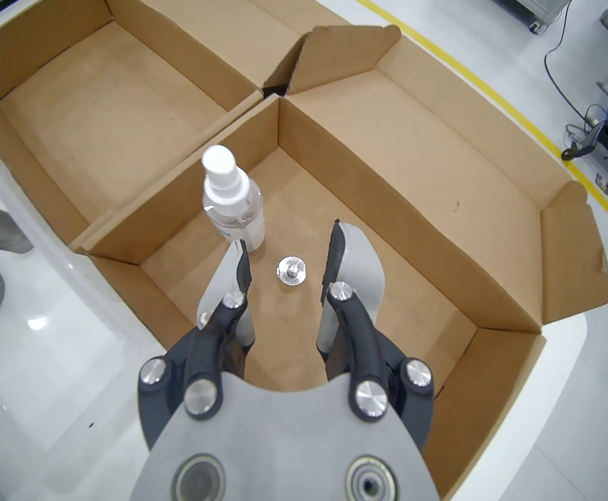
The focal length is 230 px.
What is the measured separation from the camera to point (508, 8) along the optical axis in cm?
151.3

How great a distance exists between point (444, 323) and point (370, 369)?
8.96 inches

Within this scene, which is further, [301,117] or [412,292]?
[412,292]

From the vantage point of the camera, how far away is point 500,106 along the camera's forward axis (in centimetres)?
119.4

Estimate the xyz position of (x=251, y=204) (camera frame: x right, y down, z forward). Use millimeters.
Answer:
(-30, -22, 147)

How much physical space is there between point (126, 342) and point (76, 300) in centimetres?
6.7

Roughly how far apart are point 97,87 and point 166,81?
0.090 meters

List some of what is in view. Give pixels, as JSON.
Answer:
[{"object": "clear bottle", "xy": [232, 203]}]

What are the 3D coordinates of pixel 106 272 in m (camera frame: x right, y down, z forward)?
(-0.140, 0.025, 0.160)

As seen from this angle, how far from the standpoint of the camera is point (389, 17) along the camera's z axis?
4.221 ft

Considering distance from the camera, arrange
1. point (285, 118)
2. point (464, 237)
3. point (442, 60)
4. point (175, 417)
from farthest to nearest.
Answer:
point (442, 60), point (285, 118), point (464, 237), point (175, 417)

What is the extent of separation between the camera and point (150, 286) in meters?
0.206

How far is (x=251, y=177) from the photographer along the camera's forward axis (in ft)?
0.844

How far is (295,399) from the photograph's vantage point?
57mm

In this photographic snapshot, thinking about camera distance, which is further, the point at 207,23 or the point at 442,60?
the point at 442,60

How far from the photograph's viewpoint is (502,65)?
1.298 metres

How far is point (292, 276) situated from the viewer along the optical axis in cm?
21.8

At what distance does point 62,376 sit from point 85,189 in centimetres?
19.1
